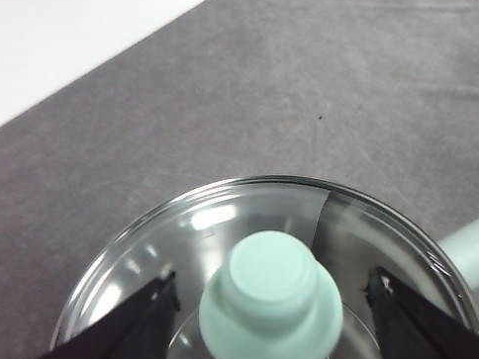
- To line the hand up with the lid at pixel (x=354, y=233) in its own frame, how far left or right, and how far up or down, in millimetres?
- Right: 38 millimeters, down: 30 millimeters
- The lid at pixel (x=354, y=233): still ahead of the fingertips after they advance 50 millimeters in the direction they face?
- Yes
